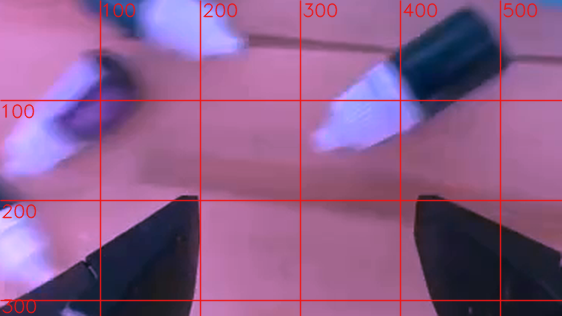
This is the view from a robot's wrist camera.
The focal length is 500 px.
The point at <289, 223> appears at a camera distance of 14.0 cm.
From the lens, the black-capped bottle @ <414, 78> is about 11.8 cm away.
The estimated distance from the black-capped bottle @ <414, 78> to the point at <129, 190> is 9.1 cm.
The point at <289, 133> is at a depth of 13.9 cm.
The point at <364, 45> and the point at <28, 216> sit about 12.0 cm from each other.
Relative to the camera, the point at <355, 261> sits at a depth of 13.5 cm.
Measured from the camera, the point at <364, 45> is 13.4 cm away.
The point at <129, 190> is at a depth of 15.3 cm.
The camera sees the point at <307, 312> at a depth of 13.9 cm.
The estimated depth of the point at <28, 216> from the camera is 16.3 cm.
